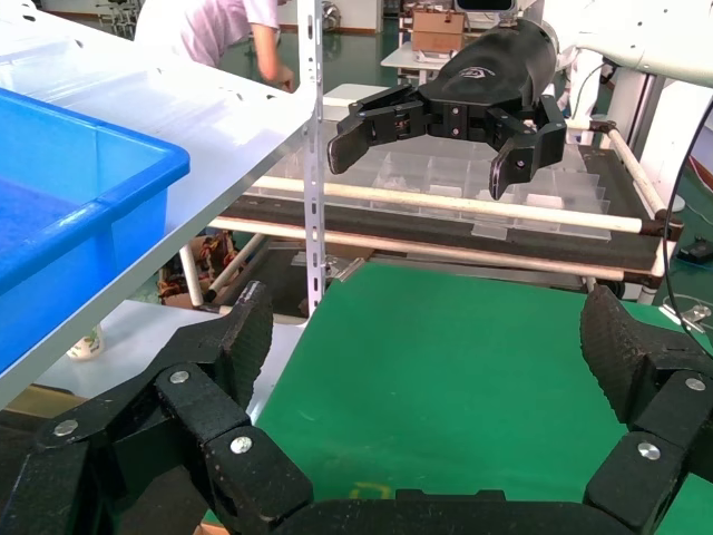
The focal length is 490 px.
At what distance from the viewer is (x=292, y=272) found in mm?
1597

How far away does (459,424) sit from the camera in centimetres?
56.3

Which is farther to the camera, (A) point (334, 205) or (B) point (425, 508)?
(A) point (334, 205)

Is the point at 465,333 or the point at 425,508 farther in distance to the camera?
the point at 465,333

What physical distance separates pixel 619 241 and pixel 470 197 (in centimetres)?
31.6

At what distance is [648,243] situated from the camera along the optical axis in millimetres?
913

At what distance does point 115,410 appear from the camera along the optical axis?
0.103 meters

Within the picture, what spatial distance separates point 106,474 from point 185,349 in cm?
3.3

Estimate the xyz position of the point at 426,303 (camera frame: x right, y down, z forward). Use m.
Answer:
(0.110, 0.057, 0.752)

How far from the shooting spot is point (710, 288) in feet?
7.298

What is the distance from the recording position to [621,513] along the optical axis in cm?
6.8

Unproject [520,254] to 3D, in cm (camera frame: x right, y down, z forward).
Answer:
(33.7, -2.6, 96.3)

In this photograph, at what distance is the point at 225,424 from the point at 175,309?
0.876m

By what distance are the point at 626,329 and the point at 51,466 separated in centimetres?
13.2

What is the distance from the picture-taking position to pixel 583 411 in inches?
22.52

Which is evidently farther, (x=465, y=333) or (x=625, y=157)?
(x=625, y=157)

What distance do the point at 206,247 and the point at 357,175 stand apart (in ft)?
3.130

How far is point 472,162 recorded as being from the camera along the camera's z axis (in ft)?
3.912

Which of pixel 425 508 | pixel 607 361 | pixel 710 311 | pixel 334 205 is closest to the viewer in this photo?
pixel 425 508

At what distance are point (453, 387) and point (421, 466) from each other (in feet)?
0.406

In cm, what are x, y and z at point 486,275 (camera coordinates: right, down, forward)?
(27.8, 1.8, 101.4)

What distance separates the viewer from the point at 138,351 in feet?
2.710

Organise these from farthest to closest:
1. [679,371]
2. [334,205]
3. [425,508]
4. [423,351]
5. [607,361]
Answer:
[334,205]
[423,351]
[607,361]
[679,371]
[425,508]
